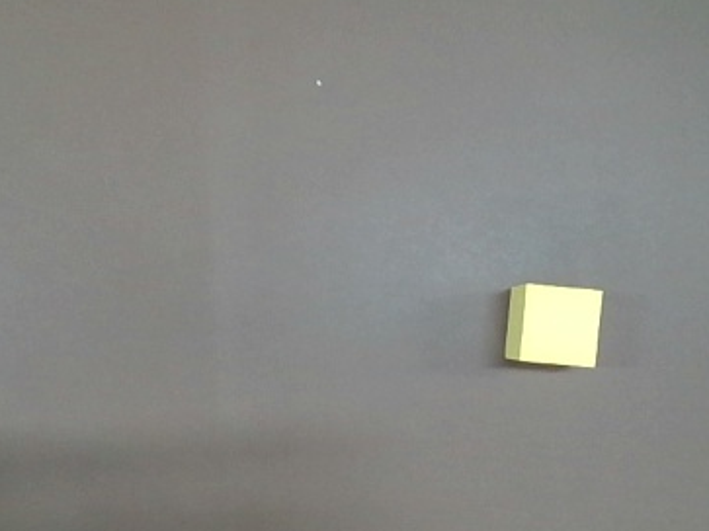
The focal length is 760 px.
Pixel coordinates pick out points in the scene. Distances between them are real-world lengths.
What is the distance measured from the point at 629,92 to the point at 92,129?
1.554ft

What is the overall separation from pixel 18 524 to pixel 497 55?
1.963 feet

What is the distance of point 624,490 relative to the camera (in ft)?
2.15

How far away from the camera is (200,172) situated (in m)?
0.68

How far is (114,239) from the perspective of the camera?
670 mm

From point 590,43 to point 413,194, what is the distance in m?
0.20

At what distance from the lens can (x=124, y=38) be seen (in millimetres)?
685

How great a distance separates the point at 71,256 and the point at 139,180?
9.2 cm

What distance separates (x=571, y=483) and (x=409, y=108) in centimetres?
35.7

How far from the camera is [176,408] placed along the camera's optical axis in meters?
0.66

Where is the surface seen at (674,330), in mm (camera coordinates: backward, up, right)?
(-666, -58, 276)

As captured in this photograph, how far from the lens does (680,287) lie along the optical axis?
66.8cm

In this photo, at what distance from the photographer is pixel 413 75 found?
68.2 centimetres

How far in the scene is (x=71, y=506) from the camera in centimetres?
65.2

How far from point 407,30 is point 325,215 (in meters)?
0.18

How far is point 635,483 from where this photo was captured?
2.151ft

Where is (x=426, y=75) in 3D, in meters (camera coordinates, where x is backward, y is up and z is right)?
(-0.682, 0.165, 0.062)

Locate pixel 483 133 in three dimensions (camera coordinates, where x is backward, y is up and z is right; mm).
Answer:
(-679, 114, 111)
